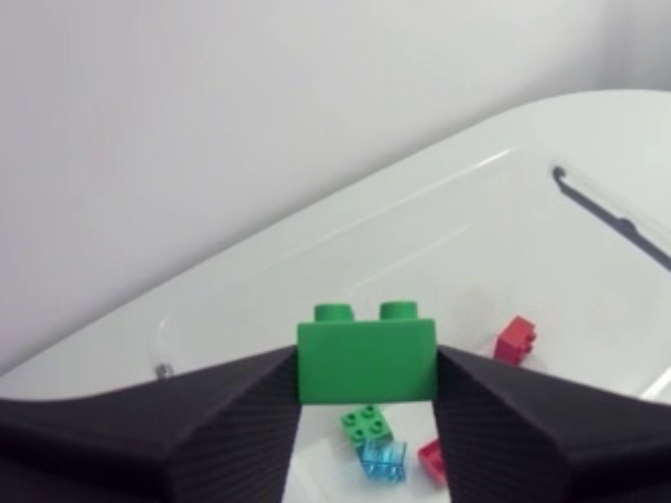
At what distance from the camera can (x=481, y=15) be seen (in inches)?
22.46

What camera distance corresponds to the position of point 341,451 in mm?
348

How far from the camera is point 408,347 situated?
99mm

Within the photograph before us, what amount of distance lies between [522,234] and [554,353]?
12.0 cm

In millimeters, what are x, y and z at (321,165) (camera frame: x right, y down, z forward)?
(-19, -111, 584)

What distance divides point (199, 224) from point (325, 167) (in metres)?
0.177

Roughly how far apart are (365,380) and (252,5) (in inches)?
17.34

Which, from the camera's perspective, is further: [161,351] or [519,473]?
[161,351]

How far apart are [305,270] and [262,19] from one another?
0.312 meters

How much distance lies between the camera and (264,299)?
0.267 metres

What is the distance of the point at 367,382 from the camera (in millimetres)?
99

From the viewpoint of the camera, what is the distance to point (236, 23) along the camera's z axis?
0.427 m

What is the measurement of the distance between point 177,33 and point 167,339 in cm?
31.7

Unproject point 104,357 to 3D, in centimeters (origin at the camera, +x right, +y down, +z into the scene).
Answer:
(-26.4, 12.2, 46.8)

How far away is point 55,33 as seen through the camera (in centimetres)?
33.6

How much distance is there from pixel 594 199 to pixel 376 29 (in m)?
0.365

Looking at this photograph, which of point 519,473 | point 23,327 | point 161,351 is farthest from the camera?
point 23,327

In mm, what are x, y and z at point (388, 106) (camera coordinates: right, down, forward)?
(69, -192, 585)

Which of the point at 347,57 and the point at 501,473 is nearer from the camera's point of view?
the point at 501,473

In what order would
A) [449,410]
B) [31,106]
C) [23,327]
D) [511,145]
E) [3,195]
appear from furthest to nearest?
[511,145] > [23,327] > [3,195] > [31,106] > [449,410]

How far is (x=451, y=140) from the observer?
641 millimetres

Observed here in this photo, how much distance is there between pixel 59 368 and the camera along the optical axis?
0.468 metres

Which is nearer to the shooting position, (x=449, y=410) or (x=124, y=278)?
(x=449, y=410)
